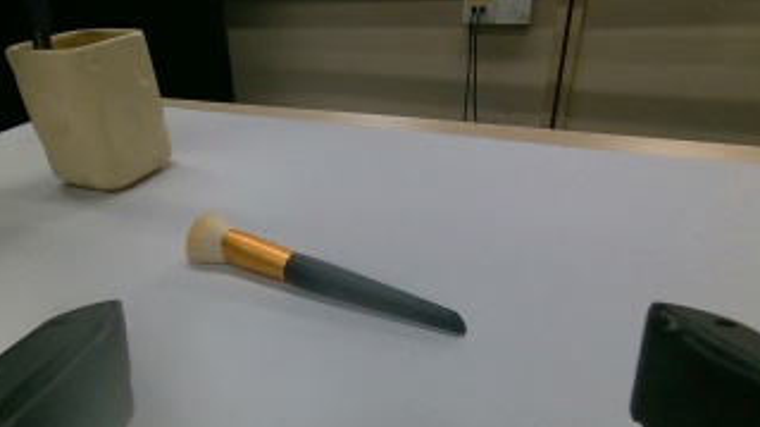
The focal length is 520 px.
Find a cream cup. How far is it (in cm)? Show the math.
Location: (91, 106)
Edges: (33, 125), (159, 96)
Apparent span = √((159 − 33)² + (125 − 96)²) = 129 px
Physical span ≈ 9.7 cm
Distance from the camera = focal length × physical span ÷ apparent span = 520 × 9.7 ÷ 129 = 39.1 cm
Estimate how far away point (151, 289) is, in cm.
29.6
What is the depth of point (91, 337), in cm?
7.5
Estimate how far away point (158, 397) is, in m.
0.225
